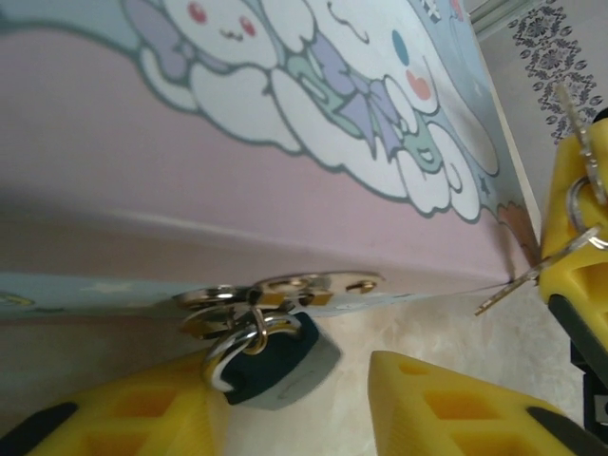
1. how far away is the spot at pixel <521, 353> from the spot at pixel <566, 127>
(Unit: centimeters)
42.8 cm
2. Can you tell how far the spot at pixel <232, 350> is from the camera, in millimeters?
66 mm
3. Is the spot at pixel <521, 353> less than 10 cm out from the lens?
no
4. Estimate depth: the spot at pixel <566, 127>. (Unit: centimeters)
55.0 cm
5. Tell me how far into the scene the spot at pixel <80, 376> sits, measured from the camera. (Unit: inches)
3.3 in
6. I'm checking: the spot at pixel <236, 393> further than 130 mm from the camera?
no
